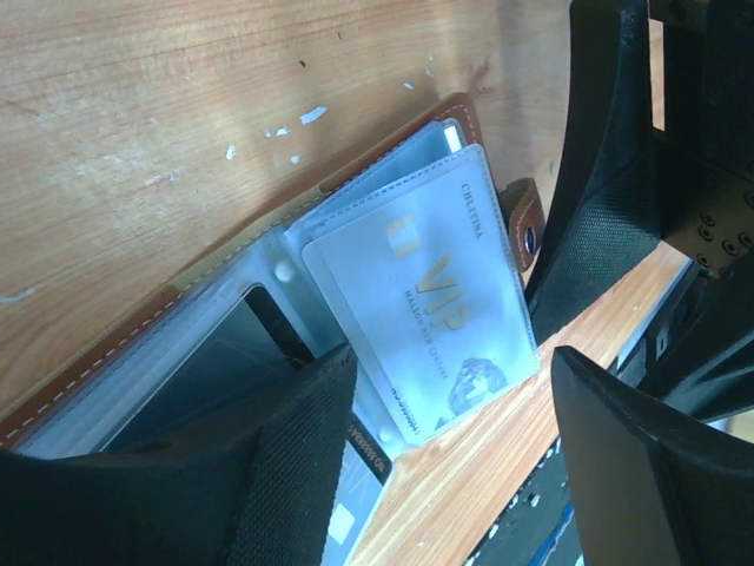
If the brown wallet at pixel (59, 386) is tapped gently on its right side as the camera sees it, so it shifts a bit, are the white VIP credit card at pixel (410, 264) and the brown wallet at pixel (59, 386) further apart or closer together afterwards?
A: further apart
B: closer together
A
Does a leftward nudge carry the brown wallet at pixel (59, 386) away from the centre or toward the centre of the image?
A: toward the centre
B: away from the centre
B
